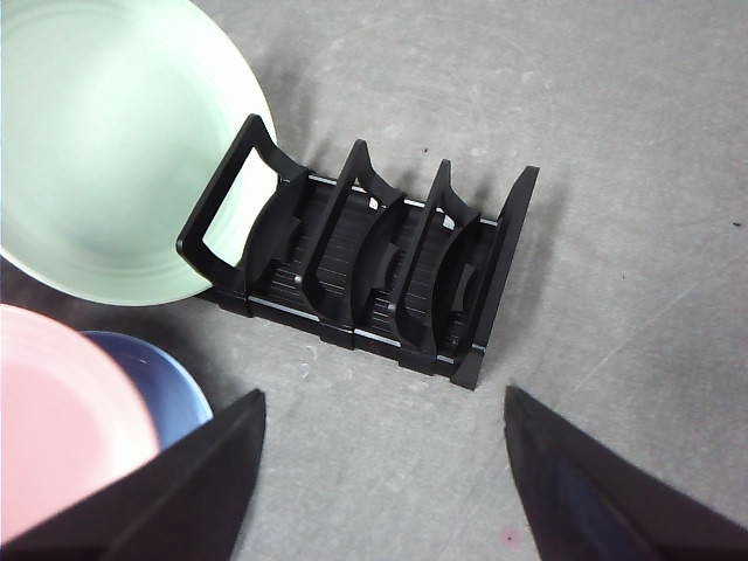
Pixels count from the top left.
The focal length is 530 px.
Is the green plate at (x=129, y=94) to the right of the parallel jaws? no
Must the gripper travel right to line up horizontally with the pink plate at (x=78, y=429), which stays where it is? no
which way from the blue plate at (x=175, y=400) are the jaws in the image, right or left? right
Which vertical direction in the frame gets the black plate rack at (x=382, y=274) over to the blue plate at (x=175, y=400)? down
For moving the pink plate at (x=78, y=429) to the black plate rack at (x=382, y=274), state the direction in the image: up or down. up
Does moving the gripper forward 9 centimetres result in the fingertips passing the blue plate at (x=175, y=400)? no
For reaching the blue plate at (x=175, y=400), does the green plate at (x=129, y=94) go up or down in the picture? down
